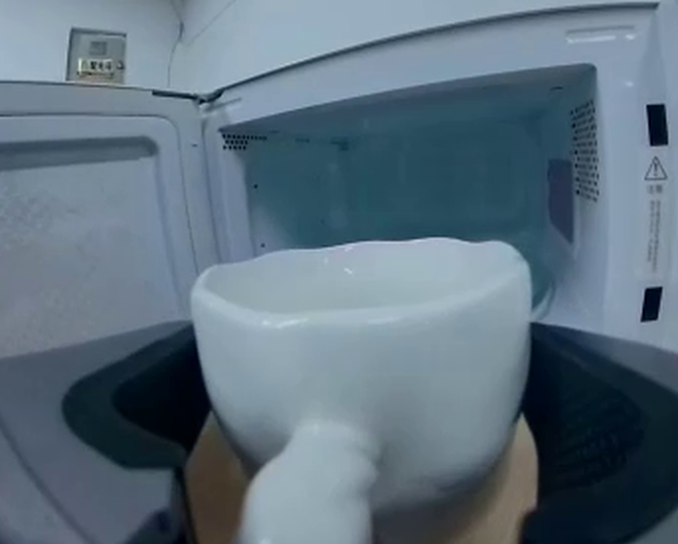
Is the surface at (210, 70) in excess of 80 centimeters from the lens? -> Yes.
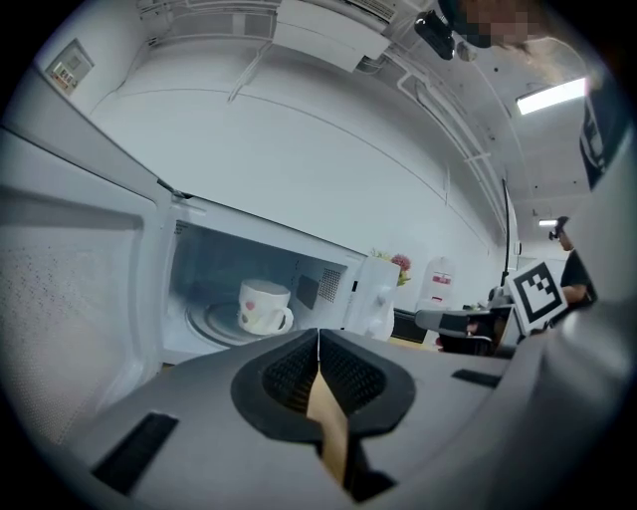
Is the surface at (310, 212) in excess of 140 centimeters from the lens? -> No.
